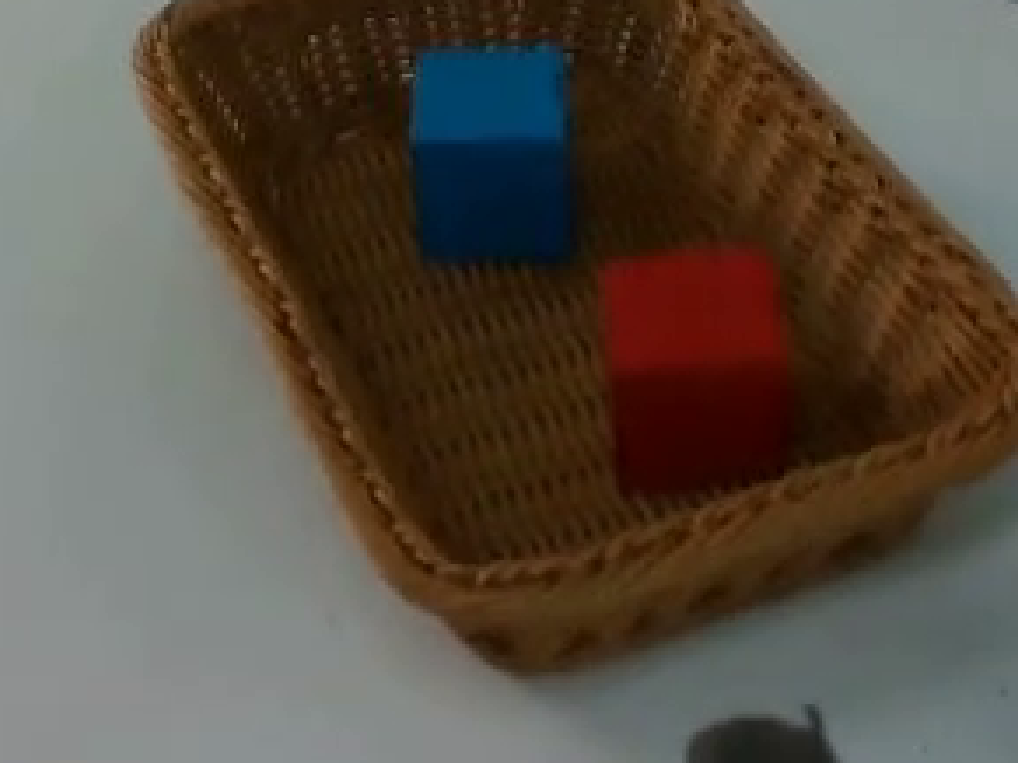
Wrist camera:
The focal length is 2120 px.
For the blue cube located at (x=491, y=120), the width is 5 centimeters.
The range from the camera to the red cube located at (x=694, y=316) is 60 centimeters.
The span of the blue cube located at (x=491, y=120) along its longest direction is 7 centimeters.
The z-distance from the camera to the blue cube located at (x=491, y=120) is 67 centimeters.
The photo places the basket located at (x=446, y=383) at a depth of 66 centimeters.
